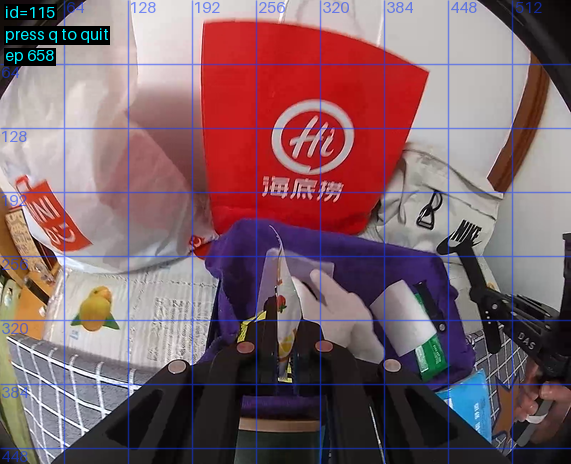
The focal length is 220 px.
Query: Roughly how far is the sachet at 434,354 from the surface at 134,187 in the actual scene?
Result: Approx. 0.401 metres
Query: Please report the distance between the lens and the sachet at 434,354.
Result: Approx. 0.219 metres
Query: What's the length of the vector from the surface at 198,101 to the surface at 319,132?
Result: Approx. 0.195 metres
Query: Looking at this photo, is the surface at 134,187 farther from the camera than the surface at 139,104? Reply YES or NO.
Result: NO
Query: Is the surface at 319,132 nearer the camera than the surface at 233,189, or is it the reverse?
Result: The surface at 319,132
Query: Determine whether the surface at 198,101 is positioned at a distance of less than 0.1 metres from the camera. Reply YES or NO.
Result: NO
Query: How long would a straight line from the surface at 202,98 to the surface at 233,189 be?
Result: Approx. 0.116 metres
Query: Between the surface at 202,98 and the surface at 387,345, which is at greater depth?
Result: The surface at 387,345
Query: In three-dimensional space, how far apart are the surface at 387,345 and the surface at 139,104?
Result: Approx. 0.485 metres
